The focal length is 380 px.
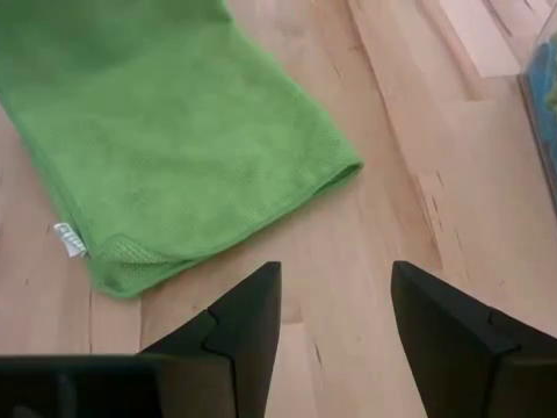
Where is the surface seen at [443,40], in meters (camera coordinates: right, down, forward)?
(0.154, -0.157, 0.338)

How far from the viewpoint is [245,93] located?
307 millimetres

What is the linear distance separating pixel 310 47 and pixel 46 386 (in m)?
0.344

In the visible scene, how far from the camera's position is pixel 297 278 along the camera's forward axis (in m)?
0.231

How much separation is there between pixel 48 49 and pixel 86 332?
19.7 cm

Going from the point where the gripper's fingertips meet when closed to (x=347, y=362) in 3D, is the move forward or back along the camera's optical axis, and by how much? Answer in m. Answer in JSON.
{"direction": "forward", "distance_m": 0.098}

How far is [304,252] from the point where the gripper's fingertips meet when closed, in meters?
0.131

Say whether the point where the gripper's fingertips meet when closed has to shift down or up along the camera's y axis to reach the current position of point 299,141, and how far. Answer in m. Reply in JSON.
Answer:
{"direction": "up", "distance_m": 0.070}

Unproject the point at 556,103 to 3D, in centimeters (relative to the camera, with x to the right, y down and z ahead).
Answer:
(20.7, -7.8, 26.3)

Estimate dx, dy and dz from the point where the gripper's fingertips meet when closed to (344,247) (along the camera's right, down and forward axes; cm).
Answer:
(2.4, 0.6, 13.2)

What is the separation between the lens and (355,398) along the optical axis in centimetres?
19.7

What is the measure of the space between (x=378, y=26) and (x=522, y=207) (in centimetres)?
21.2

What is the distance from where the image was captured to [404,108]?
29.7cm

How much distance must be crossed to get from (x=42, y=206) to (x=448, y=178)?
0.280 m

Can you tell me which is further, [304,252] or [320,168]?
[320,168]

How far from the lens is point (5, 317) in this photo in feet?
0.738

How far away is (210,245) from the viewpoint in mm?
243

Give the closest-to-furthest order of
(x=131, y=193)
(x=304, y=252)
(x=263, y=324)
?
(x=263, y=324), (x=304, y=252), (x=131, y=193)

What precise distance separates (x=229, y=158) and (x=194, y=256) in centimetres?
7.9

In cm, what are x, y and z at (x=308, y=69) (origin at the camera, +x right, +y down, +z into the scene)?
(2.6, -12.0, 32.1)

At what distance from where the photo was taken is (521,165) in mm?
268

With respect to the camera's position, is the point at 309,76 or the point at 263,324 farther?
the point at 309,76

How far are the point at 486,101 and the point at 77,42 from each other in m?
0.321

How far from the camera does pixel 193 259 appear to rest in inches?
9.24

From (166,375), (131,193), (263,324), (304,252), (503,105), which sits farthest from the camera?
(503,105)

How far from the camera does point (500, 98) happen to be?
302 mm

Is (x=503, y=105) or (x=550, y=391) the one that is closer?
(x=550, y=391)
